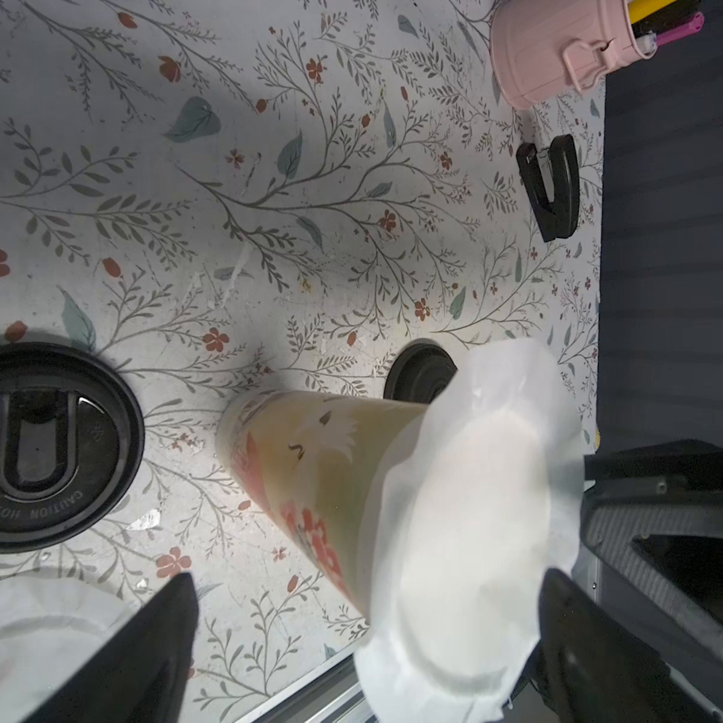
how far do the fingers have to go forward to get to the black round plastic lid at (x=17, y=447)
(in mm) Answer: 76
how far left or right do the fingers have to go to be in line with the black round plastic lid at (x=17, y=447)
(in mm) Answer: 147 left
